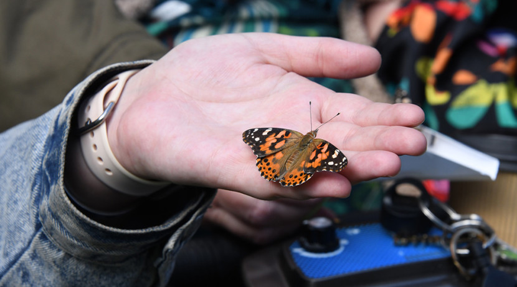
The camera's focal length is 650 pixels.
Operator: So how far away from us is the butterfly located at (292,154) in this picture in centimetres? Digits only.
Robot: 34.4
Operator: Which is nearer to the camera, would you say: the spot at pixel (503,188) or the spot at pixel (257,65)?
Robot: spot at pixel (257,65)
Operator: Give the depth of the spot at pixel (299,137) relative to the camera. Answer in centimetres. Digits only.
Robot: 35.1
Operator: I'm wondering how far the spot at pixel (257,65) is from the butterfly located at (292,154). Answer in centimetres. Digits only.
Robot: 6.4
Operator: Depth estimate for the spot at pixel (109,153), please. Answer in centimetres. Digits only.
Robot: 36.0
